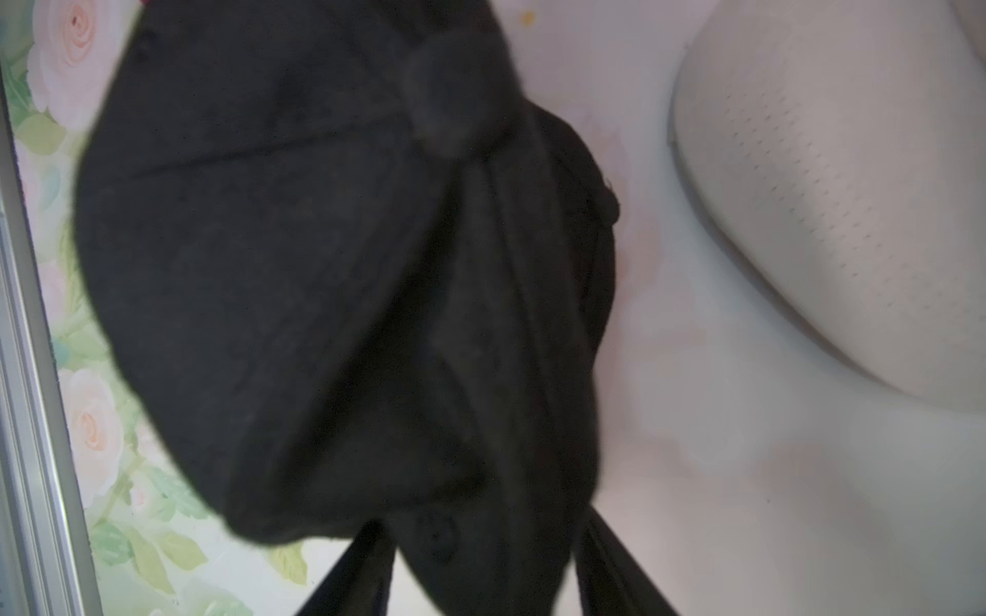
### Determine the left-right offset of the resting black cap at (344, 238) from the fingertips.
The left/right displacement of the resting black cap at (344, 238) relative to the tool tip is 0.9 inches to the left.

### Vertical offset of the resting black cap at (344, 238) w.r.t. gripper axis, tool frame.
The gripper's vertical error to the resting black cap at (344, 238), expressed in its own frame, is 2.9 inches up.

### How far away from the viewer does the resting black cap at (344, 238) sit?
The resting black cap at (344, 238) lies at roughly 2.3 inches from the camera.

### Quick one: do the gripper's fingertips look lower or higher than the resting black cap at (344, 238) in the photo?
The gripper's fingertips are lower in the photo.

